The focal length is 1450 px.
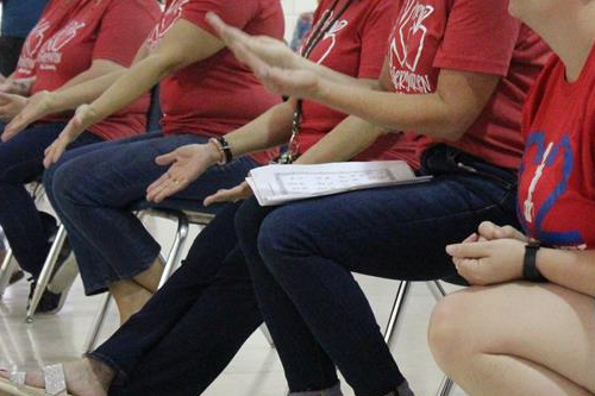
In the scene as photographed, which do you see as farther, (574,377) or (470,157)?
(470,157)

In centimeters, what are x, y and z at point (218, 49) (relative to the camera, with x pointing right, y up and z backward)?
(-19, 35, -344)

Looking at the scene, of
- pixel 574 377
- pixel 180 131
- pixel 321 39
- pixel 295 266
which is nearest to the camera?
pixel 574 377

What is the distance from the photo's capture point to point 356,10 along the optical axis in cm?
288

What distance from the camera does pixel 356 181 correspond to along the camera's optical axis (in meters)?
2.45

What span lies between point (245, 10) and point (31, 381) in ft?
3.31

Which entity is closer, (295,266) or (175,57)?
(295,266)

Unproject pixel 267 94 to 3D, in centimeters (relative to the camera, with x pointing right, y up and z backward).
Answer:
(-7, 25, -350)

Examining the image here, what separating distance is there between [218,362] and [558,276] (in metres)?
1.21

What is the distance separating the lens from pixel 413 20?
8.21 ft

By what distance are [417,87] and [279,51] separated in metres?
0.31

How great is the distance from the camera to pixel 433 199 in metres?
2.39

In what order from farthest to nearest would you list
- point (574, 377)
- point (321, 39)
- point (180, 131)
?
point (180, 131)
point (321, 39)
point (574, 377)

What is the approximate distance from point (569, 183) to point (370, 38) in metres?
0.96

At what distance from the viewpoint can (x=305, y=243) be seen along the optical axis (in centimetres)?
238

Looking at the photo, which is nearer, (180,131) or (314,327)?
(314,327)

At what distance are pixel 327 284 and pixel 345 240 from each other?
0.26ft

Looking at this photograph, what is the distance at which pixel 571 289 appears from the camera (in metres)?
1.93

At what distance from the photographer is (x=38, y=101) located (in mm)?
4031

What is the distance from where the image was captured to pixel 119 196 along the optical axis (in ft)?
11.5

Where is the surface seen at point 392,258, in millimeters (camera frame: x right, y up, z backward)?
(156, -100, -2396)

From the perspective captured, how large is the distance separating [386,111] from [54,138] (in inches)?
87.2

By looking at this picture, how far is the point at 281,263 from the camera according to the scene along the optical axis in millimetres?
2403
